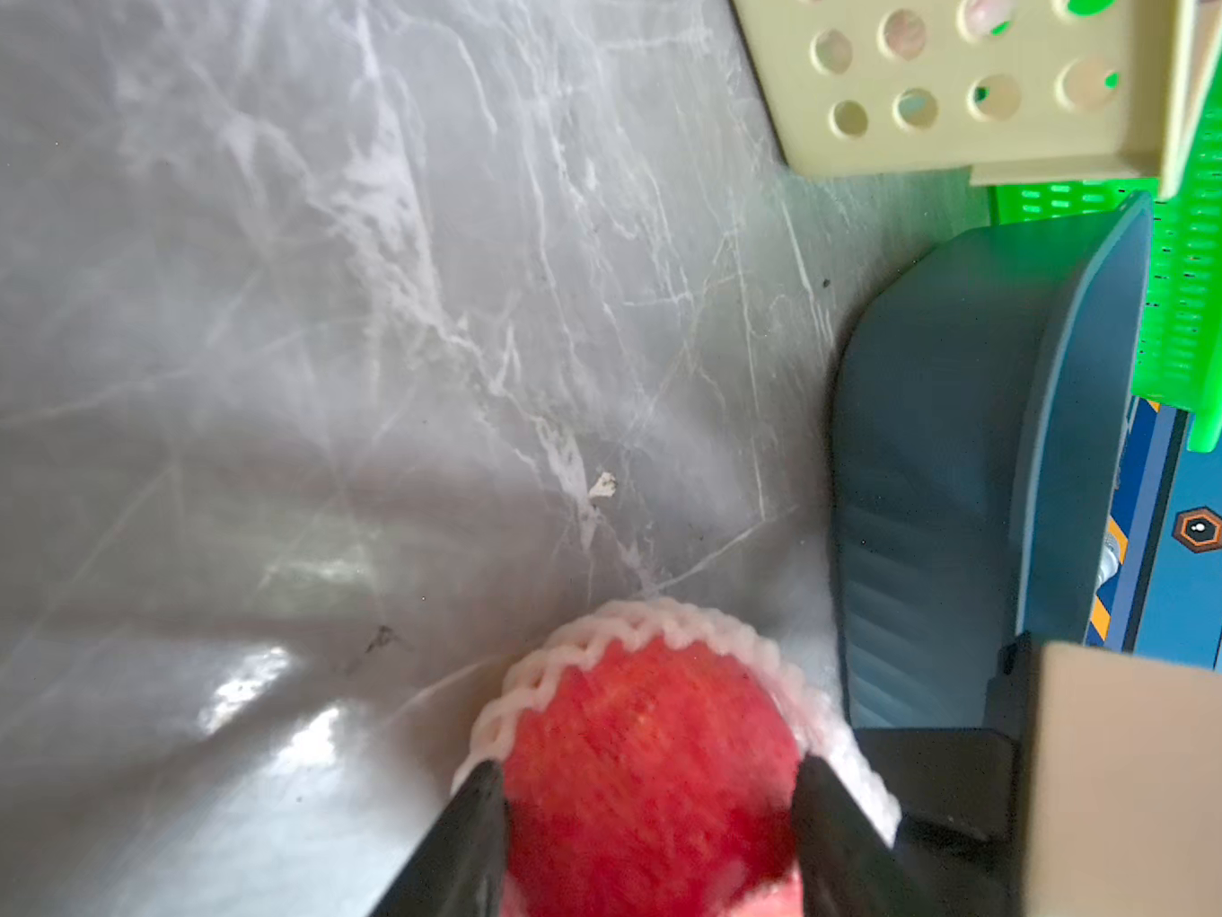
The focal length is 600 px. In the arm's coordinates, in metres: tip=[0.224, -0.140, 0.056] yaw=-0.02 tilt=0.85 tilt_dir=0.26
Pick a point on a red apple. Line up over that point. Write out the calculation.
Red apple: at (652, 789)
Where the gripper would land: (654, 792)
Error right in the picture ≈ -0.003 m
Error up in the picture ≈ 0.004 m
Picture right, in the arm's axes = (cos(yaw), sin(yaw)) = (cos(-0.02), sin(-0.02)) = (1.000, -0.020)
Picture up, in the arm's axes = (-sin(yaw), cos(yaw)) = (0.020, 1.000)
Move = error right × picture right + error up × picture up = -0.003 × (1.000, -0.020) + 0.004 × (0.020, 1.000) = (-0.003, 0.004) m
Goal = tip + move = (0.224, -0.140) + (-0.003, 0.004) = (0.221, -0.136) m
Distance to move = √((-0.003)² + 0.004²) = 0.005 m
Lined up to begin with (within 0.02 m)? 0.005 < 0.02, so yes
